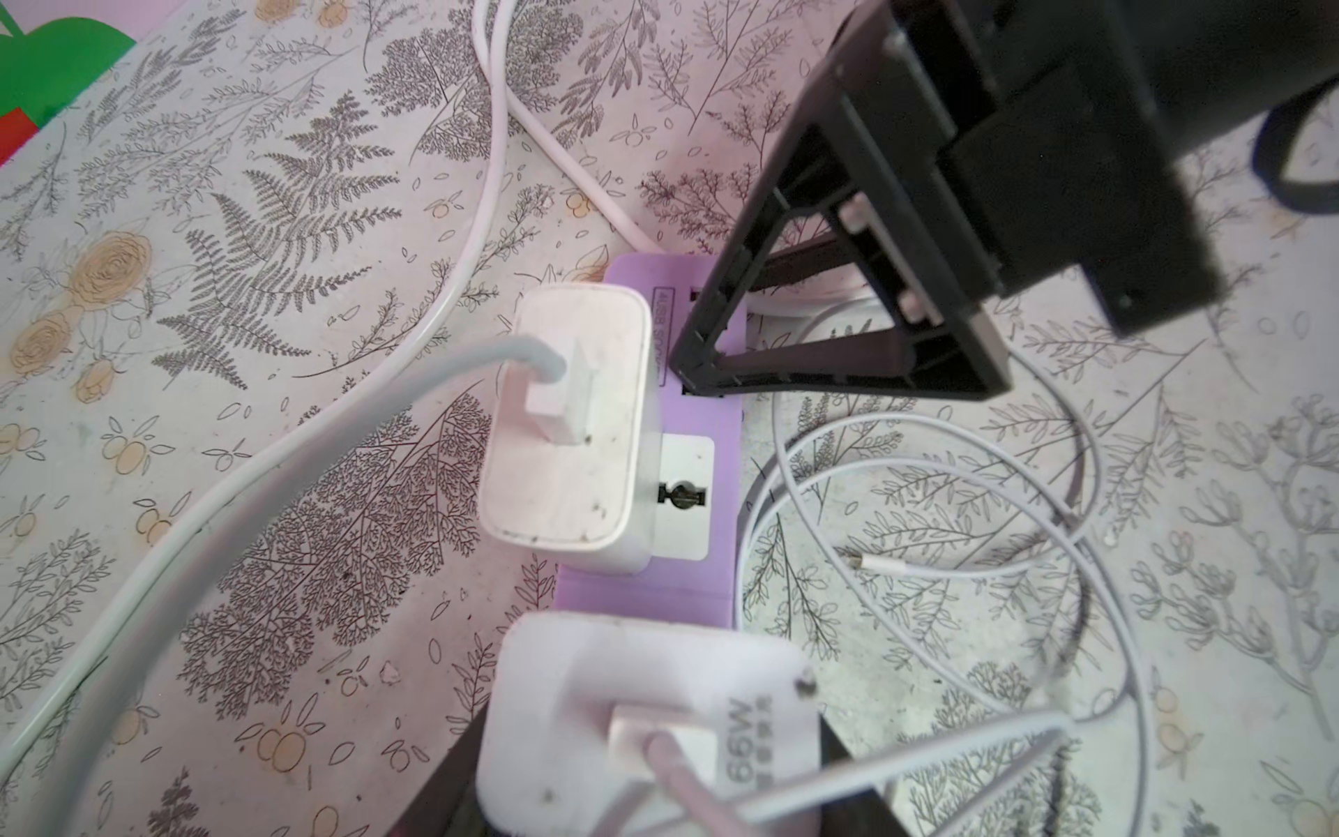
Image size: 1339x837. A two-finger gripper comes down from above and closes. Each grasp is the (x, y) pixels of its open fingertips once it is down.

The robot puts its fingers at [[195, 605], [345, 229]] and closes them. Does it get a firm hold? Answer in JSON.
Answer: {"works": false, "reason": "misses"}

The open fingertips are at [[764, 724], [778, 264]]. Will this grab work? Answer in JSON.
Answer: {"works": false, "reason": "misses"}

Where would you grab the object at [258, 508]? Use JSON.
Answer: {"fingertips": [[449, 612], [478, 373]]}

